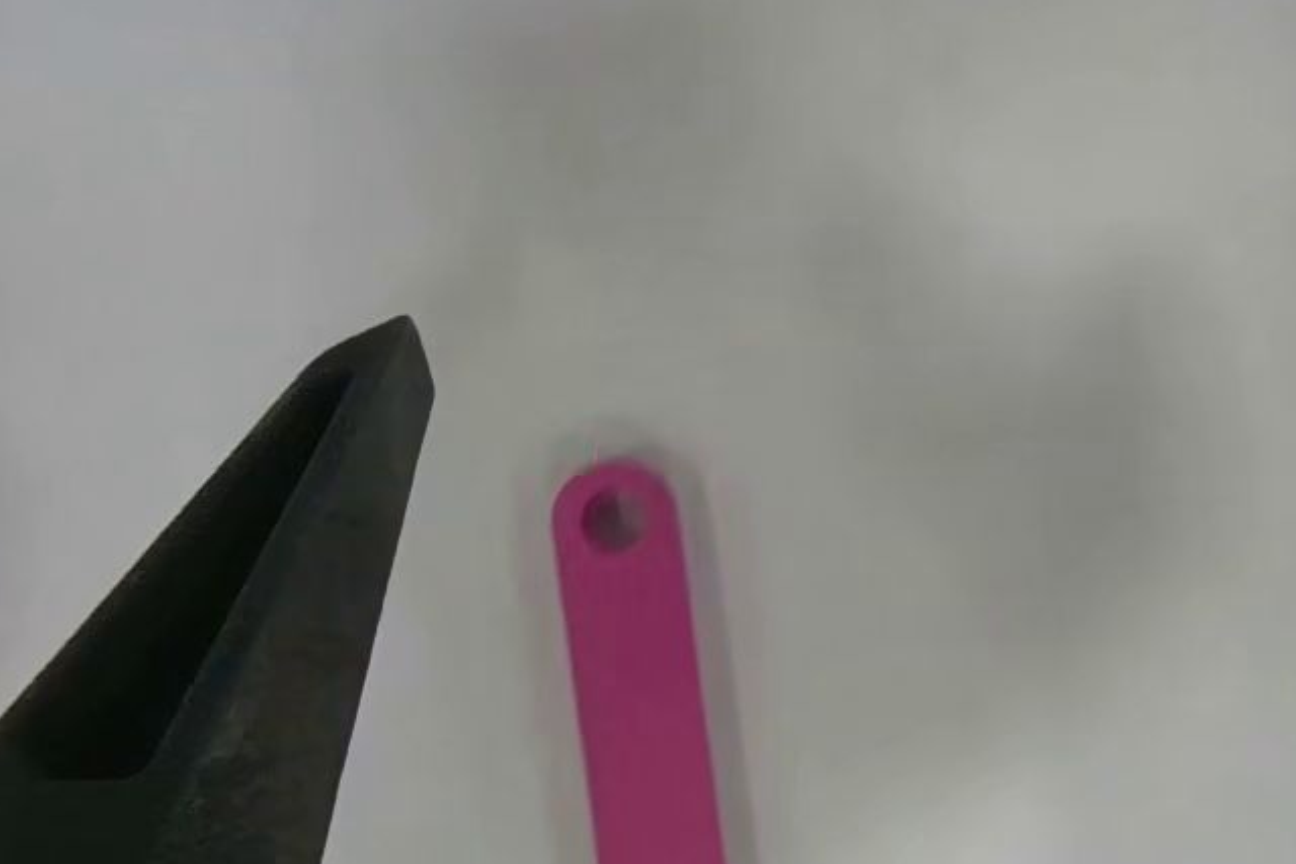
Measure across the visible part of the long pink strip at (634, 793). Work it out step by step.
True size ≈ 1.8 cm
Edges: (591, 800), (715, 783)
Size in the image = √((715 - 591)² + (800 - 783)²) = 125 px
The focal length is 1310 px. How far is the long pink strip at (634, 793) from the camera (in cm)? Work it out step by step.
Depth = focal length × true size / size in the image = 1310 × 1.8 / 125 = 18.9 cm
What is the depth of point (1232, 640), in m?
0.20
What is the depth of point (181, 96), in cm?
19.8
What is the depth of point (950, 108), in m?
0.21
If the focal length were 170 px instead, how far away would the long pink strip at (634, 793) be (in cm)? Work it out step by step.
Depth = focal length × true size / size in the image = 170 × 1.8 / 125 = 2.4 cm
